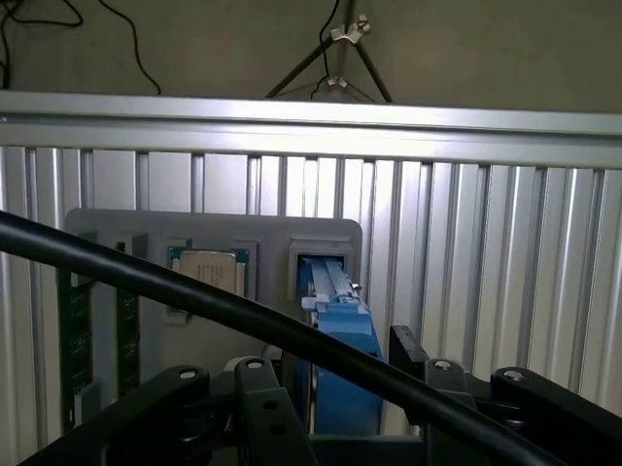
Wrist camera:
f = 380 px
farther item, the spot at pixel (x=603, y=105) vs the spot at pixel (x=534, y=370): spot at pixel (x=603, y=105)
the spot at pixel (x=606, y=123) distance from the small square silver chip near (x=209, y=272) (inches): 11.5
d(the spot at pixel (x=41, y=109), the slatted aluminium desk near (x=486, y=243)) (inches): 12.8
